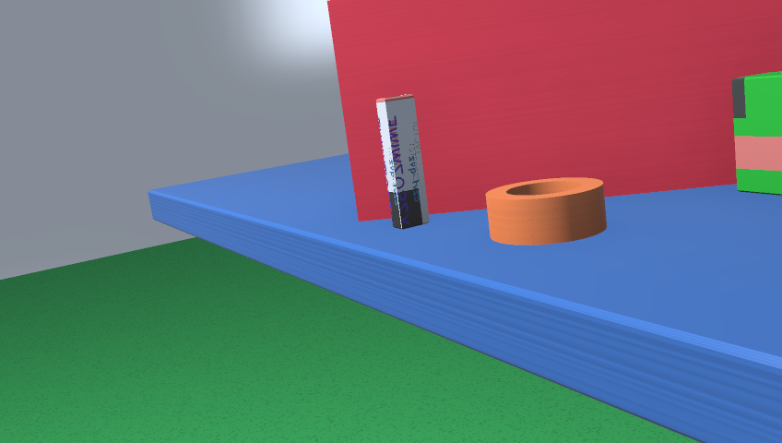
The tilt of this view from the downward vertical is 80 deg.
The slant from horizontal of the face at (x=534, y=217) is 90 deg.
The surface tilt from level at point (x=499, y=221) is 90 deg.
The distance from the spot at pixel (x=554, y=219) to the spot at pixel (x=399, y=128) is 10.0 cm.
